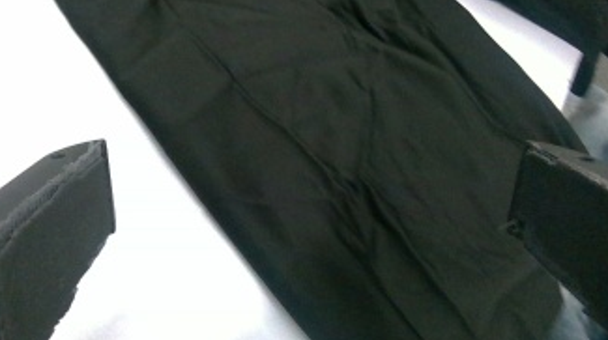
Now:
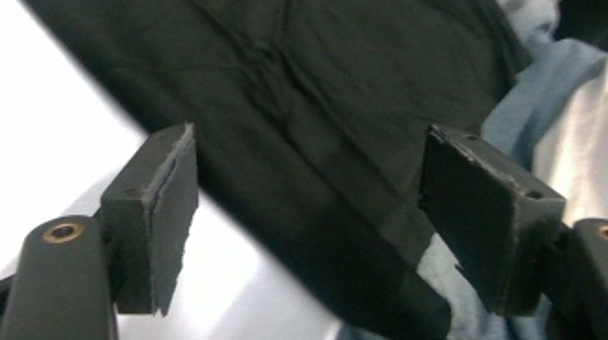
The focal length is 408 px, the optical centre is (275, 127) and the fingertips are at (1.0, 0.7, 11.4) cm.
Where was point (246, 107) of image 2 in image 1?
[333, 240]
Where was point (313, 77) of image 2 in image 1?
[393, 209]
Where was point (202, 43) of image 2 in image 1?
[297, 176]
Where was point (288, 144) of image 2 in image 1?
[371, 280]
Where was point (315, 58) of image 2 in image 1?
[395, 189]
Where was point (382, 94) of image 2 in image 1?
[458, 227]
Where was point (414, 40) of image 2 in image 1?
[488, 170]
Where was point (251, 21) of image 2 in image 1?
[338, 152]
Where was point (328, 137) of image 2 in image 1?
[407, 272]
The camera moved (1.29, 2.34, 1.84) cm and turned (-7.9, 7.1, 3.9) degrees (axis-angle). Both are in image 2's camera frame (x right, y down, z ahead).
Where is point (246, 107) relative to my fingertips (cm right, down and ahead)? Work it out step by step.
Match in image 1: (333, 240)
Lens distortion: small
Corrected for the turn = (333, 240) rotated by (7.9, -7.1, -3.9) degrees = (287, 178)
Disparity in y = 178 − 107 = 71 px
Pixels from centre = 178 − 127 = 51 px
Depth = (focal length × move down − pixels from centre × move ahead) / disparity = (408 × 2.34 − 51 × 1.84) / 71 = (954.72 − 93.84) / 71 = 860.88 / 71 = 12.1 cm
Right of the camera = (x − centre x) × depth / focal length = (246 − 275) × 12.1 / 408 = -0.9 cm
Down from the camera = (y − centre y) × depth / focal length = (107 − 127) × 12.1 / 408 = -0.6 cm
Offset = (right, down, depth) − fingertips = (-0.9, -0.6, 12.1) − (1.0, 0.7, 11.4) = (-1.9, -1.3, 0.7) cm
If I closed now, would that point be between the fingertips? maybe
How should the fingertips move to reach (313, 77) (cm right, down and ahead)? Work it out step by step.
Match in image 1: (393, 209)
Lens distortion: small
Corrected for the turn = (393, 209) rotated by (7.9, -7.1, -3.9) degrees = (342, 144)
Disparity in y = 144 − 77 = 67 px
Pixels from centre = 144 − 127 = 17 px
Depth = (focal length × move down − pixels from centre × move ahead) / disparity = (408 × 2.34 − 17 × 1.84) / 67 = (954.72 − 31.28) / 67 = 923.44 / 67 = 13.8 cm
Right of the camera = (x − centre x) × depth / focal length = (313 − 275) × 13.8 / 408 = 1.3 cm
Down from the camera = (y − centre y) × depth / focal length = (77 − 127) × 13.8 / 408 = -1.7 cm
Offset = (right, down, depth) − fingertips = (1.3, -1.7, 13.8) − (1.0, 0.7, 11.4) = (0.3, -2.4, 2.4) cm
If I closed now, would that point be between the fingertips? no
